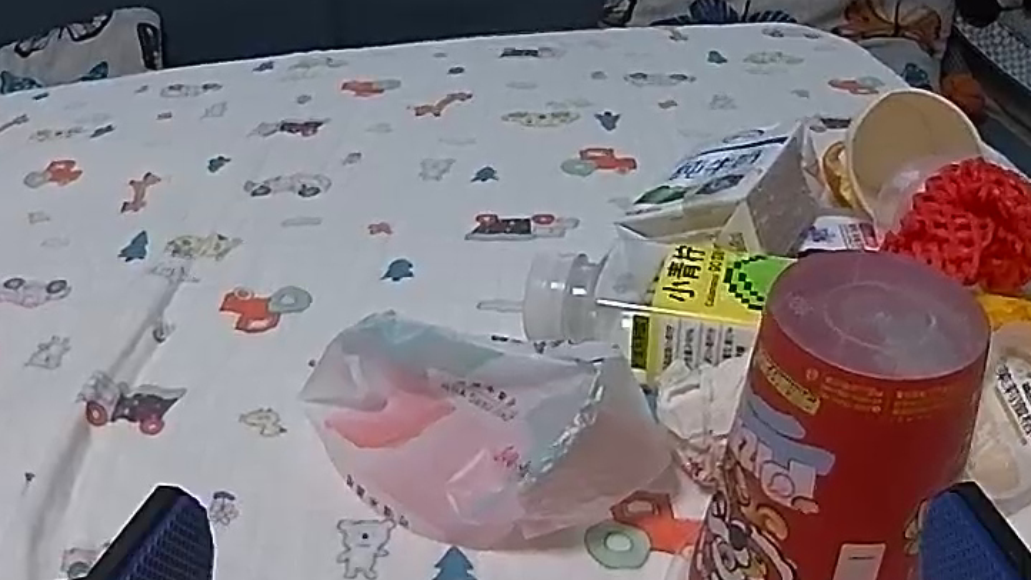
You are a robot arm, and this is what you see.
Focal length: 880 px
How broad is the pink plastic bag?
A) 13 centimeters
B) 7 centimeters
C) 25 centimeters
B

the depth at the pink plastic bag?
A) 16 centimeters
B) 50 centimeters
C) 28 centimeters
C

